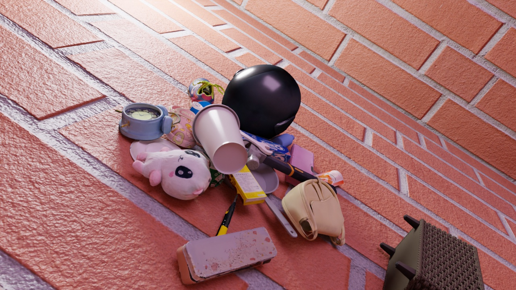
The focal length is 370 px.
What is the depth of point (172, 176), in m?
0.805
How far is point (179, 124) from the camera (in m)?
1.020
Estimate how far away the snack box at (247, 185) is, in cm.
94.5
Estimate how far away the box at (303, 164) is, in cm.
124.5
